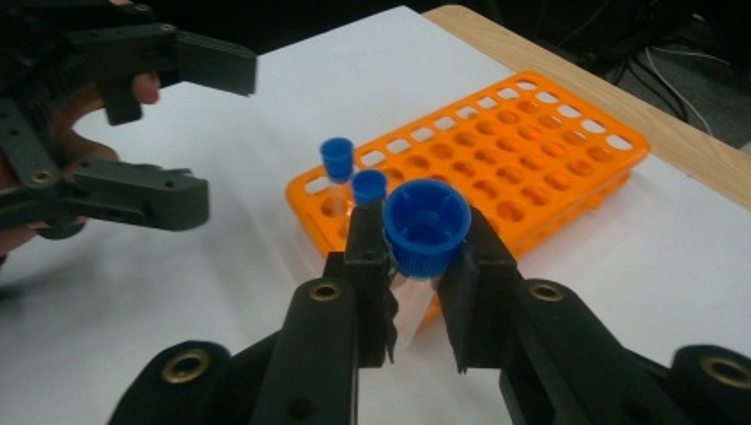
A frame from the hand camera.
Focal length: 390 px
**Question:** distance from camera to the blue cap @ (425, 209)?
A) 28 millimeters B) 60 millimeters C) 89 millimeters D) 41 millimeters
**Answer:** C

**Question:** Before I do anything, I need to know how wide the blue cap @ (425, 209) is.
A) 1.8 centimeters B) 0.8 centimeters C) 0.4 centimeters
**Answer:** A

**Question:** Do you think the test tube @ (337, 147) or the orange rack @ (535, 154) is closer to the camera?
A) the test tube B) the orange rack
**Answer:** A

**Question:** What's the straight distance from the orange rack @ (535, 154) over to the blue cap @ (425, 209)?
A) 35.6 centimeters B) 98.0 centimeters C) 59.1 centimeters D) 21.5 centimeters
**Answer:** D

